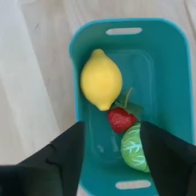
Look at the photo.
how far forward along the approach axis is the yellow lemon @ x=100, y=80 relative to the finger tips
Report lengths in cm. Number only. 6.3
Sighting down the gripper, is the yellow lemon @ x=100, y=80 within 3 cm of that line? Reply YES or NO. YES
